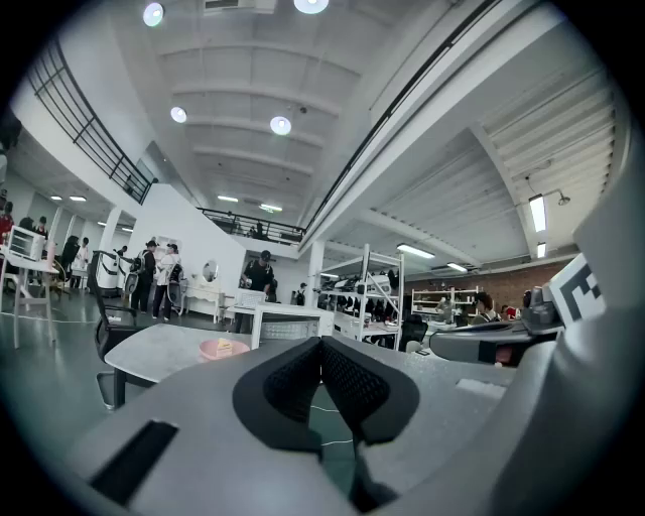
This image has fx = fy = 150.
Judge whether the point at (x=274, y=234) lies more than 300 centimeters away from the camera.
Options: Yes | No
Answer:
Yes
delta depth the point at (x=209, y=315) vs the point at (x=429, y=213)?
Options: 147 centimeters | 211 centimeters | 102 centimeters
Answer:
102 centimeters
Give me the depth of the point at (x=382, y=139).
Options: 128 centimeters | 195 centimeters
Answer:
128 centimeters
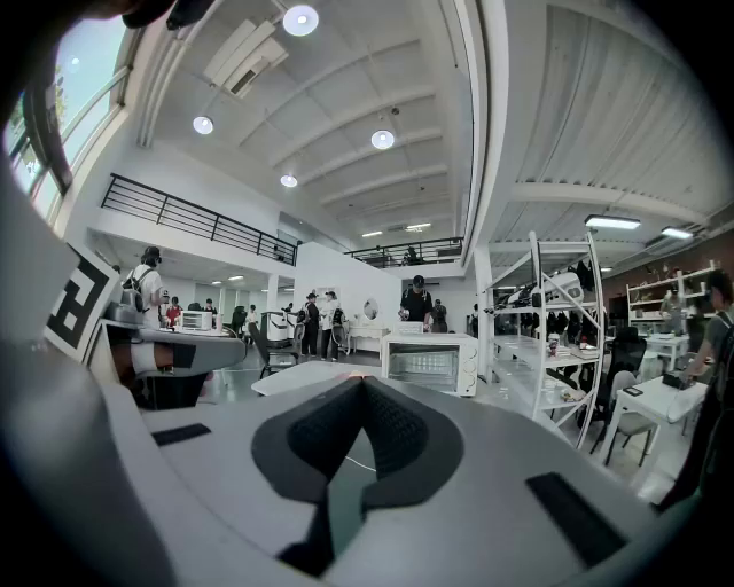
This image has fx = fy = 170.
Judge whether the point at (x=258, y=187) lies more than 300 centimeters away from the camera.
Options: Yes | No
Answer:
Yes
delta depth the point at (x=242, y=222) vs the point at (x=477, y=284)?
Options: 129 centimeters | 246 centimeters
Answer:
129 centimeters
Give me the depth of the point at (x=424, y=252).
Options: 552 centimeters | 817 centimeters
Answer:
552 centimeters
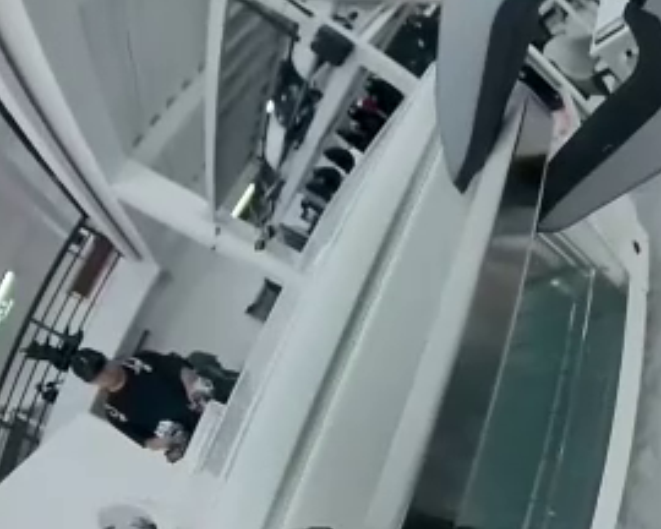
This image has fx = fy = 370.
Judge whether the point at (x=451, y=182) lies more than 40 centimeters away from the camera.
Options: No | Yes
Answer:
No
delta depth the point at (x=253, y=40) vs the point at (x=476, y=104)?
Options: 35 centimeters | 67 centimeters | 126 centimeters | 19 centimeters
Answer:
126 centimeters
Give me the depth of the point at (x=544, y=290).
Options: 28 centimeters | 53 centimeters
Answer:
28 centimeters
